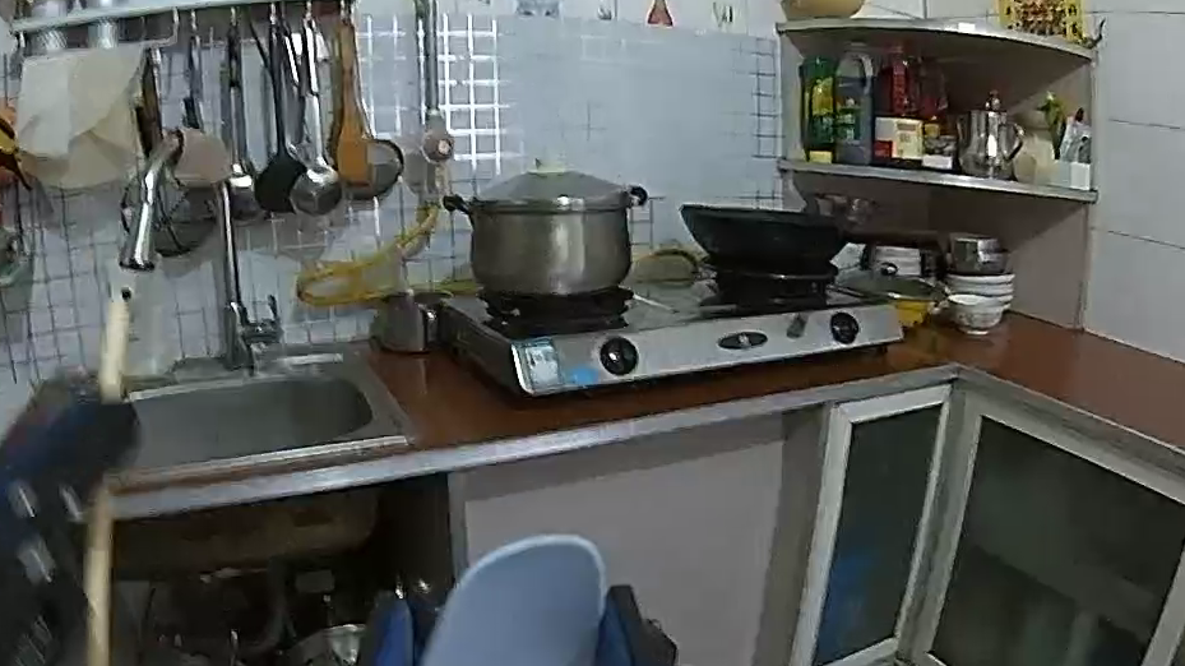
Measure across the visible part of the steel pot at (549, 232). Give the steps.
Physical size ~ 18.6 cm
Opposite edges: (544, 170), (544, 296)
Size in pixels = 296 - 170 = 126 px
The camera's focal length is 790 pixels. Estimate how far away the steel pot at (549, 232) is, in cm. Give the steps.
Depth = focal length * physical size / size in pixels = 790 * 18.6 / 126 = 116.6 cm
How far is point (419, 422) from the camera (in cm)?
98.8
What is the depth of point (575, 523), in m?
1.072
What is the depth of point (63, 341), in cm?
125.0
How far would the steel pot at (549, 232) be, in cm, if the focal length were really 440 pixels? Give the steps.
Depth = focal length * physical size / size in pixels = 440 * 18.6 / 126 = 65.0 cm
